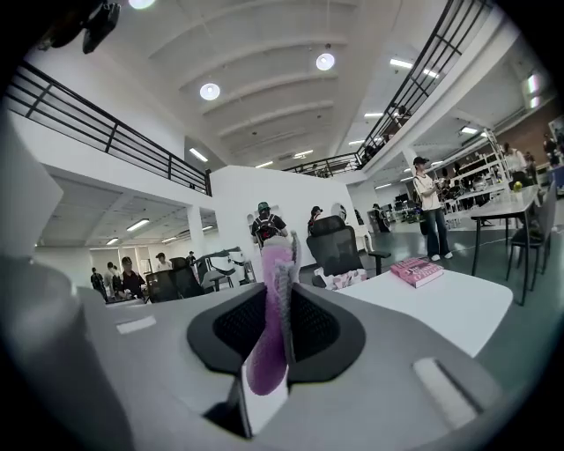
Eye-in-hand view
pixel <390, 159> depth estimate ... 11 feet.
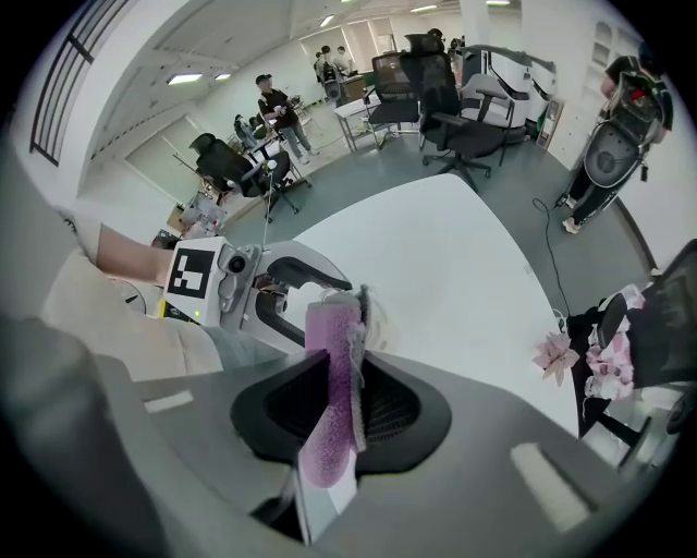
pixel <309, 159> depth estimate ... 7 feet.
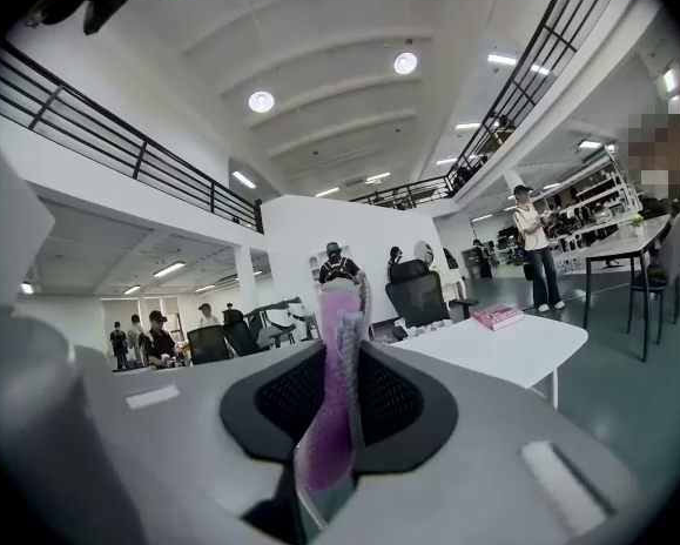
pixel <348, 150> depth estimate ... 21 feet.
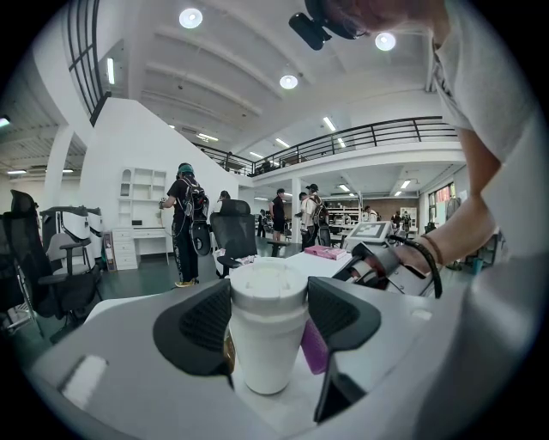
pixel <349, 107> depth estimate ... 13 feet.
